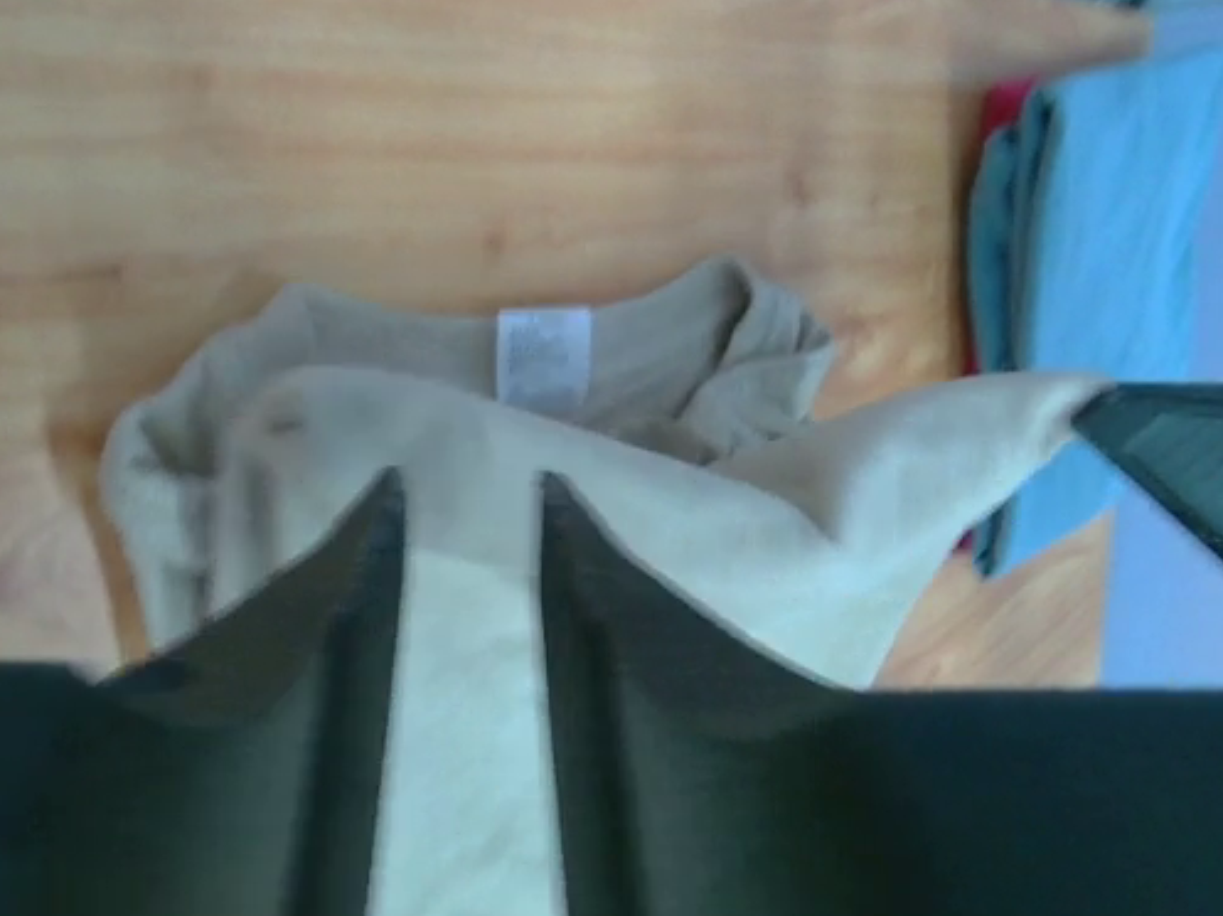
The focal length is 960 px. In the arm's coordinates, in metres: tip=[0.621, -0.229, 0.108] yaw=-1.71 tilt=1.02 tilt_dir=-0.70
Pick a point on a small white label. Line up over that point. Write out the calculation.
Small white label: at (545, 343)
Where the gripper would land: (271, 454)
Gap right in the picture ≈ 0.097 m
Gap up in the picture ≈ 0.021 m
Picture right, in the arm's axes = (cos(yaw), sin(yaw)) = (cos(-1.71), sin(-1.71)) = (-0.139, -0.990)
Picture up, in the arm's axes = (-sin(yaw), cos(yaw)) = (0.990, -0.139)
Move = gap right × picture right + gap up × picture up = 0.097 × (-0.139, -0.990) + 0.021 × (0.990, -0.139) = (0.007, -0.099) m
Goal = tip + move = (0.621, -0.229) + (0.007, -0.099) = (0.628, -0.328) m
Distance to move = √(0.007² + (-0.099)²) = 0.099 m
Lined up before the move (within 0.02 m)? 0.099 ≥ 0.02, so no
